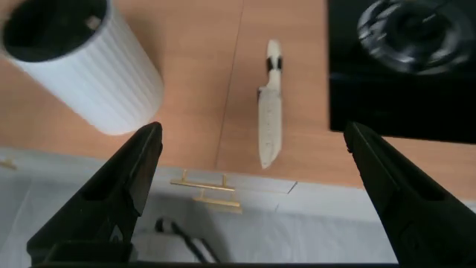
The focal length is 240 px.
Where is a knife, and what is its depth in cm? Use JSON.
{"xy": [270, 127], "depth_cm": 43.6}
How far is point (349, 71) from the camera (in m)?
0.487
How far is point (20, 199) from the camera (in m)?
1.190
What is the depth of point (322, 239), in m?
1.076
